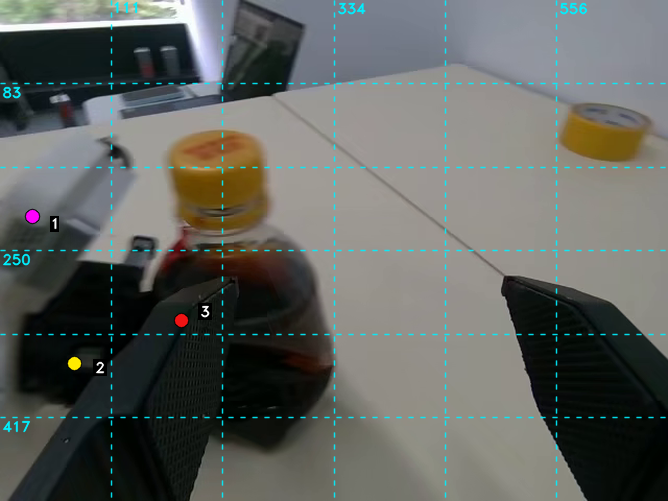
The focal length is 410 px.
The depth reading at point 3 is 3 inches.
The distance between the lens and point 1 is 5 inches.
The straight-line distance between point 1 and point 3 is 3 inches.
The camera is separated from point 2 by 6 inches.
